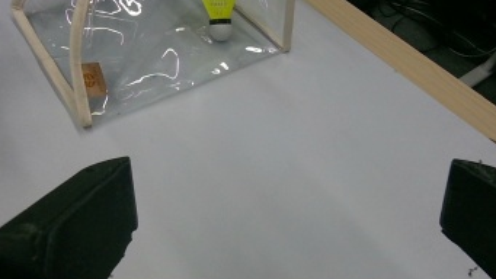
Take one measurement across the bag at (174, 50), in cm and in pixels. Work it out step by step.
Actual span ≈ 27.9 cm
Opposite edges: (34, 50), (285, 50)
Span in pixels = 285 - 34 = 251 px
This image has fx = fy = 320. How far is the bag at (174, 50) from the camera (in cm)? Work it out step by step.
Distance = focal length * actual span / span in pixels = 320 * 27.9 / 251 = 35.6 cm
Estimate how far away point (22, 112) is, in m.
0.29
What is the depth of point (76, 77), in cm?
28.3
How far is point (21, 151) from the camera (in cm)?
27.2
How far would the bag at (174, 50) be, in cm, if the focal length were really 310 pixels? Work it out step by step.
Distance = focal length * actual span / span in pixels = 310 * 27.9 / 251 = 34.5 cm
